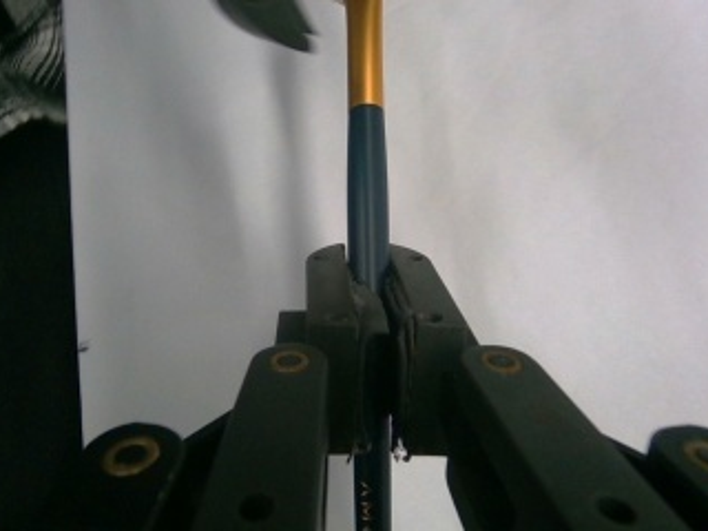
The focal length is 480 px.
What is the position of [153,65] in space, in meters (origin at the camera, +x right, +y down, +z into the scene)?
(-0.073, -0.073, 0.170)

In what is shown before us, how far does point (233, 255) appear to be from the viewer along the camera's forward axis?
6.23 inches

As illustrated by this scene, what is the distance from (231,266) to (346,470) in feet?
0.238

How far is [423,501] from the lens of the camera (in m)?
0.143

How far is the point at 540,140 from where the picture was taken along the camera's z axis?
0.561 ft

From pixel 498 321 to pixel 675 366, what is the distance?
5.5 cm

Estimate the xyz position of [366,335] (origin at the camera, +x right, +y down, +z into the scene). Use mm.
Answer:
(2, 12, 84)

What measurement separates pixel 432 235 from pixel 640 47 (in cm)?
10.4

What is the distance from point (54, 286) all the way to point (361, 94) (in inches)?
5.06

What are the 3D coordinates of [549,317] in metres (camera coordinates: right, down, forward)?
(0.062, 0.017, 0.158)

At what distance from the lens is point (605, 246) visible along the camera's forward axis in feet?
0.535

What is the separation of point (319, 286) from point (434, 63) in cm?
11.9

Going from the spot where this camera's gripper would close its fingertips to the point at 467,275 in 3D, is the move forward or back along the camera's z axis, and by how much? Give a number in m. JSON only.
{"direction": "forward", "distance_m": 0.047}

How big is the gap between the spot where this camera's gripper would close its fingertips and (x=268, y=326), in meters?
0.052

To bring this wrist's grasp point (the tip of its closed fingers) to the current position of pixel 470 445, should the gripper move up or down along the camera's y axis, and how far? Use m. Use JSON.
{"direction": "down", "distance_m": 0.019}

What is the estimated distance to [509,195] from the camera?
16.6cm

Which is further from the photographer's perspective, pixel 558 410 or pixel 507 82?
pixel 507 82

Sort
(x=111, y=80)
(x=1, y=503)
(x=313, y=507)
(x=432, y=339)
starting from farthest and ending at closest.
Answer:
1. (x=111, y=80)
2. (x=1, y=503)
3. (x=432, y=339)
4. (x=313, y=507)

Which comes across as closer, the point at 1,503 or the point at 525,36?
the point at 1,503

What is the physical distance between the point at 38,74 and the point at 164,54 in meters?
0.123

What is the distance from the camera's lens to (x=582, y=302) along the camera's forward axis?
0.159 metres

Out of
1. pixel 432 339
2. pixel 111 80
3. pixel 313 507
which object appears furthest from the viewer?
pixel 111 80

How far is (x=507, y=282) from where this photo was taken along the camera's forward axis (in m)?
0.160

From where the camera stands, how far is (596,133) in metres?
0.172

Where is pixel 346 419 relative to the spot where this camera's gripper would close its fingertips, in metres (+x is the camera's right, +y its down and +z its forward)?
(-0.002, 0.018, -0.035)

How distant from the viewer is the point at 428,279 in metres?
0.095

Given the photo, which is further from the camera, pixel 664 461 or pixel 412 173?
pixel 412 173
